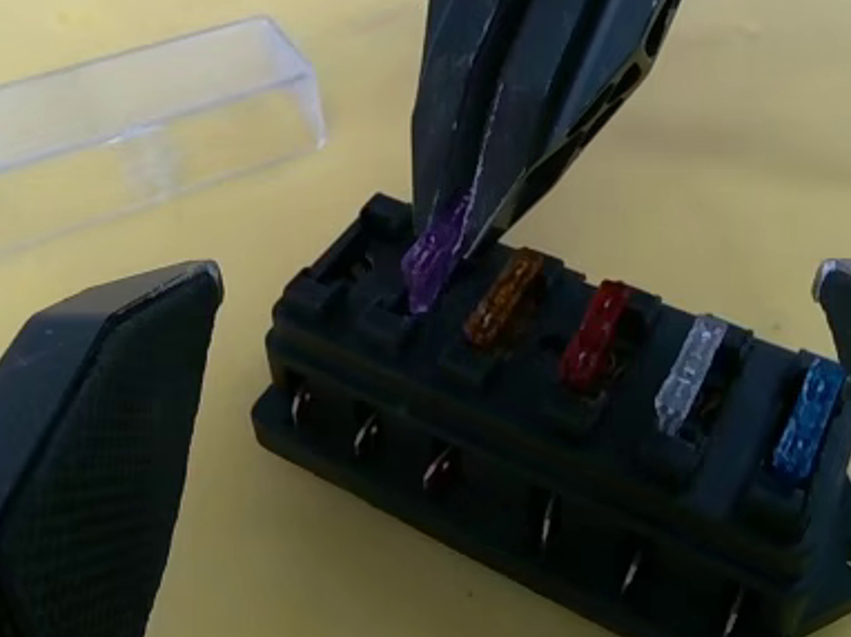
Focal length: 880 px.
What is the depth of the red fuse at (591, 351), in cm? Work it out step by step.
True size ~ 1.9 cm
Endpoints: (573, 388), (624, 286)
Size in the image = sqrt((624 - 573)**2 + (388 - 286)**2) = 114 px
Depth = focal length * true size / size in the image = 880 * 1.9 / 114 = 14.7 cm
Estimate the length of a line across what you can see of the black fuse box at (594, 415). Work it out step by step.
True size ~ 5.3 cm
Endpoints: (509, 576), (656, 299)
Size in the image = sqrt((656 - 509)**2 + (576 - 299)**2) = 314 px
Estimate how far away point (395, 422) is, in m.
0.15
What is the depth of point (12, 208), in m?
0.21
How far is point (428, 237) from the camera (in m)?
0.15
